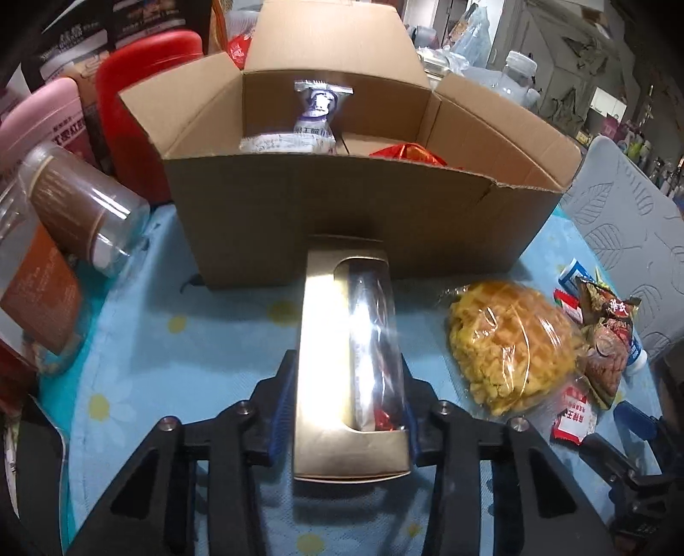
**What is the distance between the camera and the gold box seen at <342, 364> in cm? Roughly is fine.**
approx. 8 cm

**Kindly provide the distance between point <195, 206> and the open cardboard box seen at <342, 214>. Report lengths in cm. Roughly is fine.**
approx. 6 cm

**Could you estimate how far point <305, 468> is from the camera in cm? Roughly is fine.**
approx. 6 cm

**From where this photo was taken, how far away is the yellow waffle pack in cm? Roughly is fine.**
approx. 12 cm

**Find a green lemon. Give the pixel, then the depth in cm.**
no green lemon visible

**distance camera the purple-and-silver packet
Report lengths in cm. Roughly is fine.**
approx. 22 cm

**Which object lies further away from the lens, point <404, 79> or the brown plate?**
can't see any brown plate

